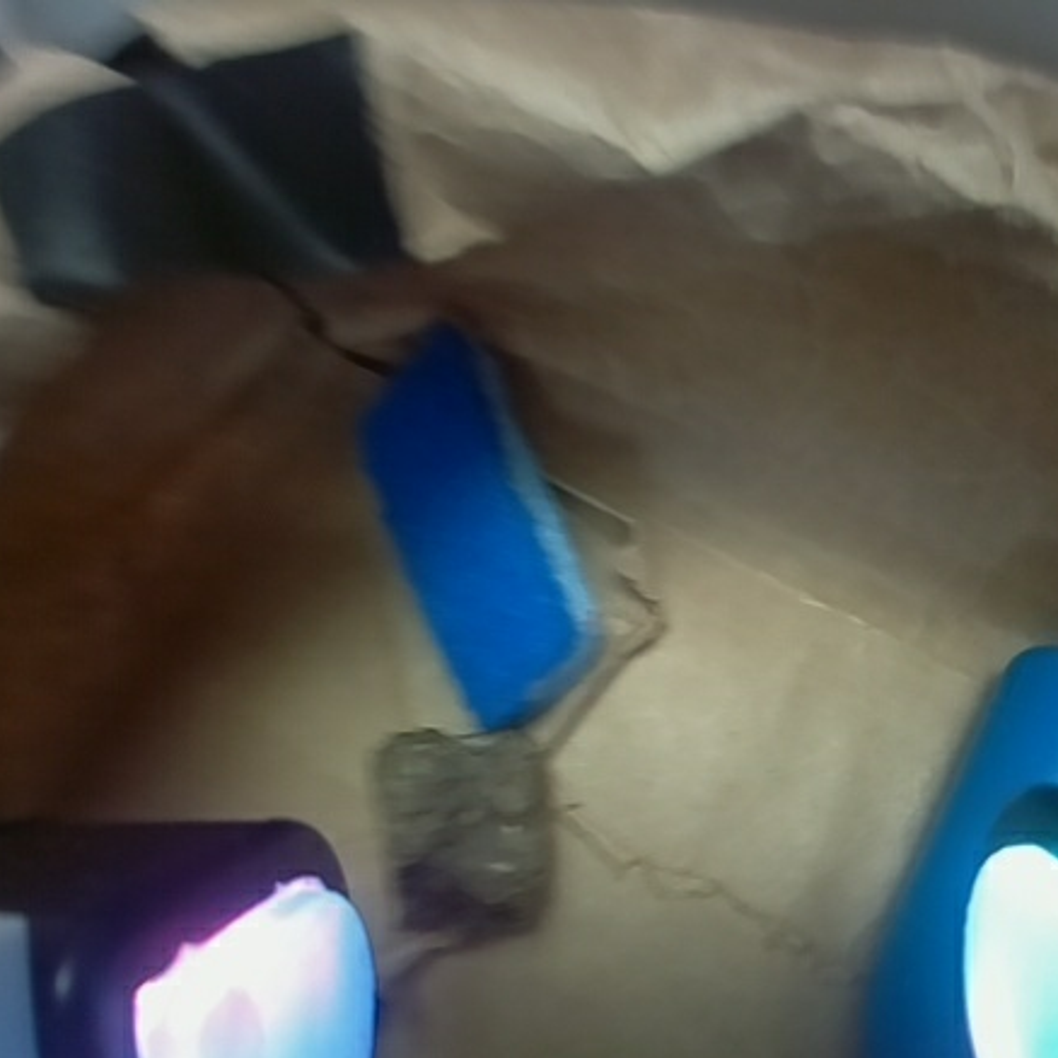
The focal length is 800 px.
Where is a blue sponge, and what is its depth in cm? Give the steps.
Position in the image: (467, 508)
Endpoints: (406, 369), (554, 702)
Span in the image = √((554 - 406)² + (702 - 369)²) = 364 px
Physical span ≈ 7.1 cm
Depth = focal length × physical span / span in the image = 800 × 7.1 / 364 = 15.6 cm
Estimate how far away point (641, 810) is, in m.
0.153
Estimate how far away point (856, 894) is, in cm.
14.8
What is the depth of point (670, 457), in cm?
16.6
